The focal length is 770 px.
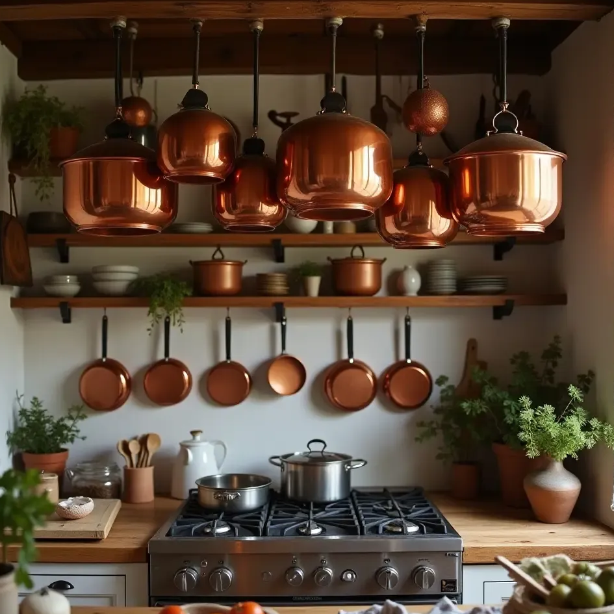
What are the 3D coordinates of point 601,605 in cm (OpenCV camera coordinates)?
(53, 54, 140)

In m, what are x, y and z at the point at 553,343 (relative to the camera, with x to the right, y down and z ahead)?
(1.03, 0.15, 3.24)

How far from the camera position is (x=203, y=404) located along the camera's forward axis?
329 cm

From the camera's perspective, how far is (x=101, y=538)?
2577mm

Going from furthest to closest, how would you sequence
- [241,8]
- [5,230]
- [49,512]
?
[5,230], [241,8], [49,512]

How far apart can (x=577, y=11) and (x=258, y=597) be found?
7.24ft

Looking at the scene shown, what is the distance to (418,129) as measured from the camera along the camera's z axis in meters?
1.98

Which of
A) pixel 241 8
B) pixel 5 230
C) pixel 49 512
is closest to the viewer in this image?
pixel 49 512

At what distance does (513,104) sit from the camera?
3.26 metres

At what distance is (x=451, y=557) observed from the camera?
2.52 metres

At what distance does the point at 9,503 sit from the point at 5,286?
1946 millimetres

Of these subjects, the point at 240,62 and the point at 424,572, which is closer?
the point at 424,572

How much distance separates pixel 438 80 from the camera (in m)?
3.33

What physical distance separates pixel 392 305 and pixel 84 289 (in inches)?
51.8

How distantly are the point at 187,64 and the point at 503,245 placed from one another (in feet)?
4.99

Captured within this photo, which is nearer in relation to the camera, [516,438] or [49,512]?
[49,512]

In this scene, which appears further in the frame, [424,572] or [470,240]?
[470,240]

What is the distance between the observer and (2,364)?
3.04 meters

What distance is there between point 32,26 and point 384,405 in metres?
2.10

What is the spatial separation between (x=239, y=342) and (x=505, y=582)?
4.68 ft

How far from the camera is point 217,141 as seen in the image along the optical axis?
1.72m

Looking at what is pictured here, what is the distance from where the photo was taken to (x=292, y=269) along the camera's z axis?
10.8 feet

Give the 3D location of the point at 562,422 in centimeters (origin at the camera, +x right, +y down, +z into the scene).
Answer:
(95, 43, 289)
